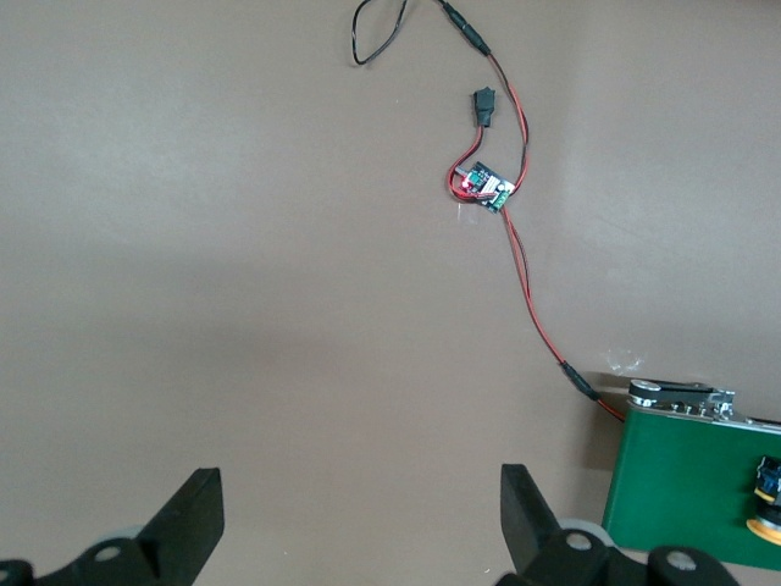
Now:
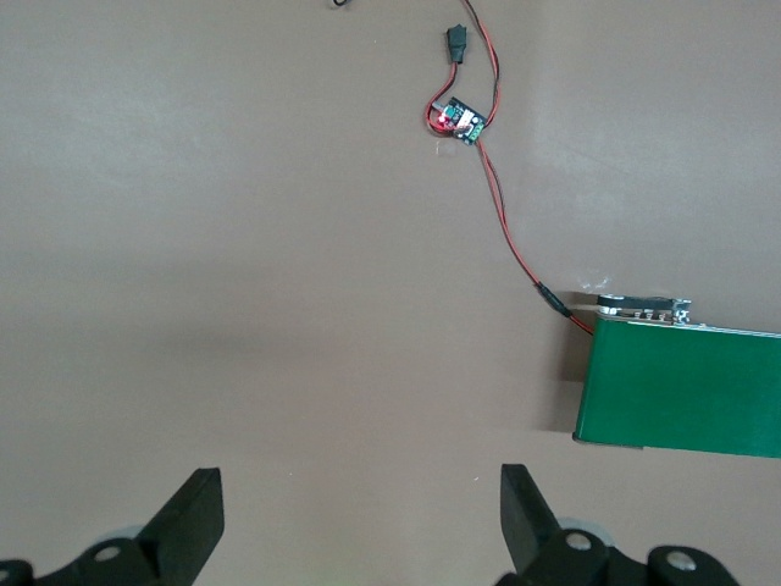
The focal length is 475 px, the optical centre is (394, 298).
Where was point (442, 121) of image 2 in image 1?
[465, 186]
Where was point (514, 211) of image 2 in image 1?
[539, 284]
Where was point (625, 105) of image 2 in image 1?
[664, 176]
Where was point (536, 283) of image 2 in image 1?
[560, 362]
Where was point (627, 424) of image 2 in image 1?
[660, 528]
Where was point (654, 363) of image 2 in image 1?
[693, 462]
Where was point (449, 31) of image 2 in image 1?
[476, 93]
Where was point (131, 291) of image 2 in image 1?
[128, 348]
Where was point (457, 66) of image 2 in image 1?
[483, 130]
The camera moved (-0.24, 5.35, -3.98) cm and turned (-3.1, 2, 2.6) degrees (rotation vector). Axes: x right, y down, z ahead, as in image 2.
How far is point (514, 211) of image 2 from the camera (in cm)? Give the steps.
Same point in image 1: (539, 284)
Lens distortion: small
Without the rotation = (539, 284) rotated by (3.1, -2, -2.6) degrees = (520, 252)
Parallax in y = 252 − 211 = 41 px
Pixels from centre = 252 − 298 = -46 px
Depth = (focal length × move down − pixels from centre × move ahead) / parallax = (475 × 5.35 − (-46) × (-3.98)) / 41 = (2541.25 − 183.08) / 41 = 2358.17 / 41 = 57.5 cm
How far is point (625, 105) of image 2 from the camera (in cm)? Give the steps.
Same point in image 1: (664, 176)
Lens distortion: small
Without the rotation = (664, 176) rotated by (3.1, -2, -2.6) degrees = (640, 139)
Parallax in y = 139 − 105 = 34 px
Pixels from centre = 139 − 298 = -159 px
Depth = (focal length × move down − pixels from centre × move ahead) / parallax = (475 × 5.35 − (-159) × (-3.98)) / 34 = (2541.25 − 632.82) / 34 = 1908.43 / 34 = 56.1 cm
